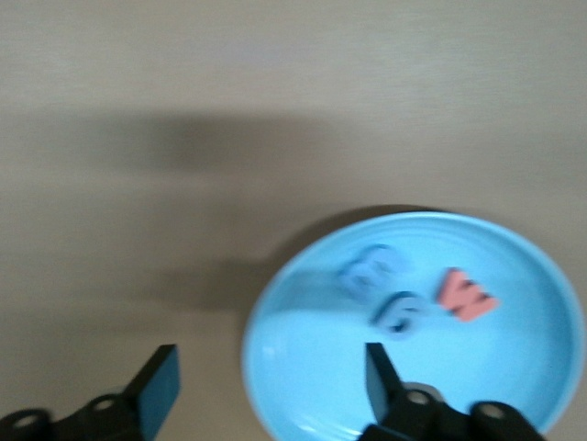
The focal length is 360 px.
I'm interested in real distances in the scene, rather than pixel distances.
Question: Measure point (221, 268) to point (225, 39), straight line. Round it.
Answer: 13 centimetres.

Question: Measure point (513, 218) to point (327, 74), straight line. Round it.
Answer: 14 centimetres.

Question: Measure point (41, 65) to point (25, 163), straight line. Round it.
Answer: 6 centimetres.

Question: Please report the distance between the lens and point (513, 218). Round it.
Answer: 21 centimetres.

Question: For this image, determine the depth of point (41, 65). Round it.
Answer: 19 centimetres.

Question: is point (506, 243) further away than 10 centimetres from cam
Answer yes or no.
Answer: Yes.

